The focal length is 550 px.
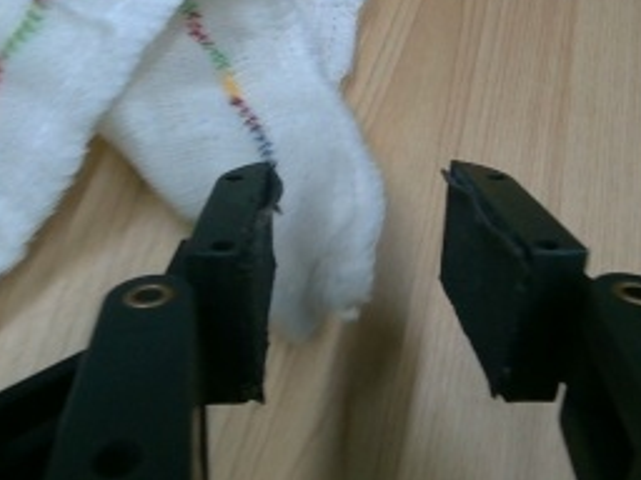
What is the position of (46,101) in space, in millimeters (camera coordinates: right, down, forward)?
(-70, -36, 138)

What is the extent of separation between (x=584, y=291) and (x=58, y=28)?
135mm

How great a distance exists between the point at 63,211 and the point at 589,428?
11.9 centimetres

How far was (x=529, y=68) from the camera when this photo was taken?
15.3 cm

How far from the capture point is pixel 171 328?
67mm

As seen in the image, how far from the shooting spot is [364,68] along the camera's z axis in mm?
151

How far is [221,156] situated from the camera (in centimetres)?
12.5

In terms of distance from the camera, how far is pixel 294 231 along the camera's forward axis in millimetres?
115

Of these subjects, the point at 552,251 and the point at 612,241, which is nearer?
the point at 552,251

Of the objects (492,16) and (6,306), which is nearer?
(6,306)

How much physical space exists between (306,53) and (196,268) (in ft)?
0.254

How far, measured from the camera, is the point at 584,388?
7.3 cm

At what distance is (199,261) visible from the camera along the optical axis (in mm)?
74

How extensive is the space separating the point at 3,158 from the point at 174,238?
0.050 m

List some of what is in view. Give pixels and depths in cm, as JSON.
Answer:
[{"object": "white cloth", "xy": [319, 188], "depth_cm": 11.7}]

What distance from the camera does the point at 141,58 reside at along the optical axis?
0.436 feet

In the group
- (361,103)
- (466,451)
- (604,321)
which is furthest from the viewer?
(361,103)

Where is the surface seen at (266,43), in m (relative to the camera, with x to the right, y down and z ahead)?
(-0.014, -0.050, 0.135)
